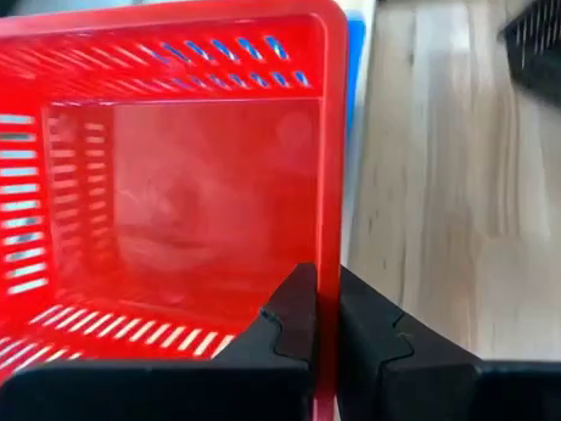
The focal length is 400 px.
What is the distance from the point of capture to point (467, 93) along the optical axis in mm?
313

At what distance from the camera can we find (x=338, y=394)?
87 mm

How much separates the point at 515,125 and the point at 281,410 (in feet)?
1.036

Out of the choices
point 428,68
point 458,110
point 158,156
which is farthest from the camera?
point 428,68

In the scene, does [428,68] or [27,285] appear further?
[428,68]

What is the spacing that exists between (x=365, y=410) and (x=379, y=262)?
212 mm

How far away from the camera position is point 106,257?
0.192 meters

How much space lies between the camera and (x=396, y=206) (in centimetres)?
28.8

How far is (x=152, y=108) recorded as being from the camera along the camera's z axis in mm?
176

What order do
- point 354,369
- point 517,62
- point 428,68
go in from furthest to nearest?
point 428,68 > point 517,62 > point 354,369

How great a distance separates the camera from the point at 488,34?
1.092 feet

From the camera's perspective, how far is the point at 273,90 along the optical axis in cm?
15.3

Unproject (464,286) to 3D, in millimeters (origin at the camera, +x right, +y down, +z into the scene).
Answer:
(118, 49, 247)

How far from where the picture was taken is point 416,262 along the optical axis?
265 mm

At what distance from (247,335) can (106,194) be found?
0.147 m

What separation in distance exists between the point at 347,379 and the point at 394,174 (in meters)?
0.240

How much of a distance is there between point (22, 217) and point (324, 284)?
6.33 inches

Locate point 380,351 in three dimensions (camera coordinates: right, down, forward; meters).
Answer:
(0.016, 0.022, 0.062)

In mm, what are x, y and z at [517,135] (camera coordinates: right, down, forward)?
(173, -55, 282)

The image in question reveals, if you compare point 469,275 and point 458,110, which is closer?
point 469,275

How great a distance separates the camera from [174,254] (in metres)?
0.181

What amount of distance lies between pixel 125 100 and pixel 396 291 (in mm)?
197

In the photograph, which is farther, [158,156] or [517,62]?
[517,62]
